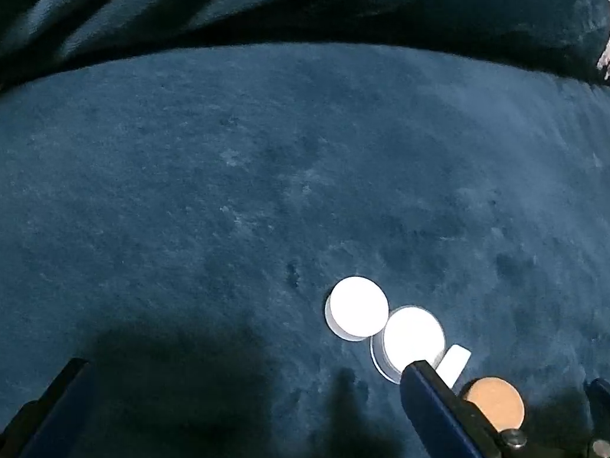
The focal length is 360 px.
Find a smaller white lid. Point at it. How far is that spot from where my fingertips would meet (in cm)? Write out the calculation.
Where the fingertips would meet: pixel (252, 353), depth ≈ 13.1 cm
Smaller white lid: pixel (358, 307), depth ≈ 15.9 cm
Ahead = object depth − fingertip depth = 15.9 − 13.1 = 2.8 cm
Right of the fingertips ≈ 4.8 cm
Down from the fingertips ≈ -1.3 cm
Straight-line distance = √(ahead² + right² + down²) = √(2.8² + 4.8² + (-1.3)²) = 5.7 cm
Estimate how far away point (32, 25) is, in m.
0.176
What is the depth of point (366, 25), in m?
0.246
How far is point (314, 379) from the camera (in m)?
0.153
